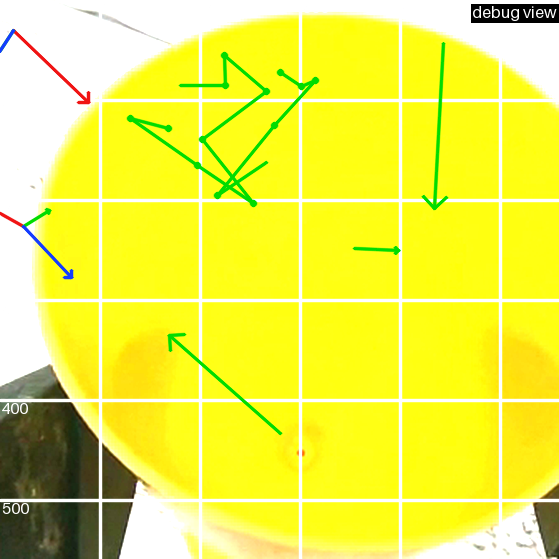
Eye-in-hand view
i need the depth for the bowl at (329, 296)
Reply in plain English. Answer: 148 mm or so.
